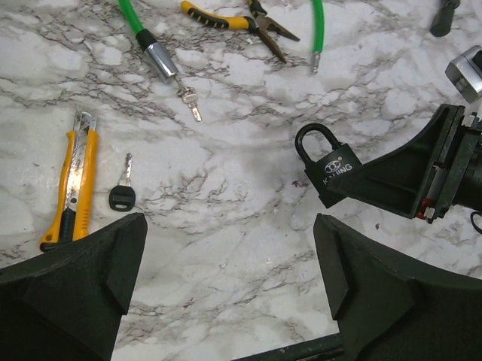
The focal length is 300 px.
1. The tiny silvery metal key at pixel [123, 195] sideways from the fingers: how far?
[1] right by 0.122 m
[2] left by 0.122 m
[2]
2. The yellow utility knife at pixel [69, 227]: still ahead of the fingertips after they advance 0.03 m in the direction they face?
[1] Yes
[2] No
[1]
3. gripper pushed 0.2 m where it points... still short of the tiny silvery metal key at pixel [123, 195]?
[1] Yes
[2] No
[2]
4. State the lateral offset of the yellow utility knife at pixel [69, 227] with respect to the gripper tips.
[1] left by 0.161 m
[2] right by 0.161 m
[1]
